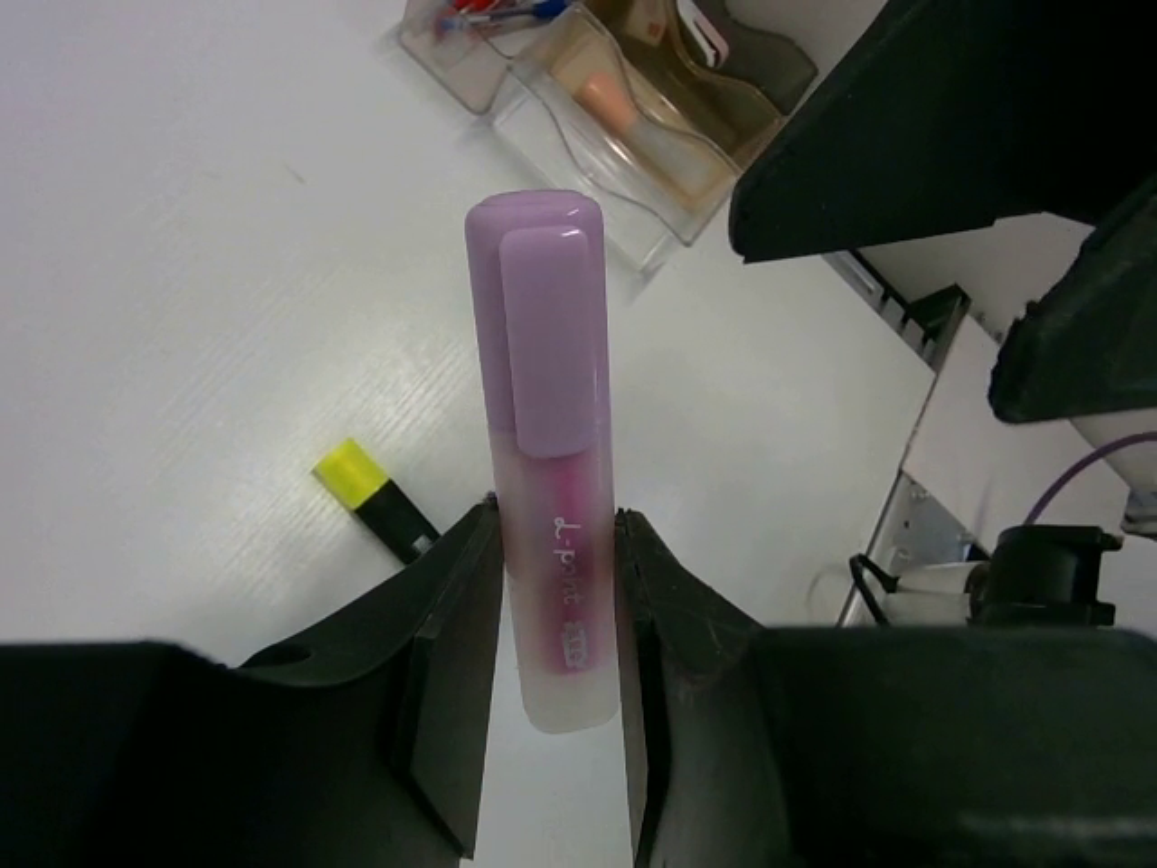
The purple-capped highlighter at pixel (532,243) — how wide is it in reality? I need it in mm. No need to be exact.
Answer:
22 mm
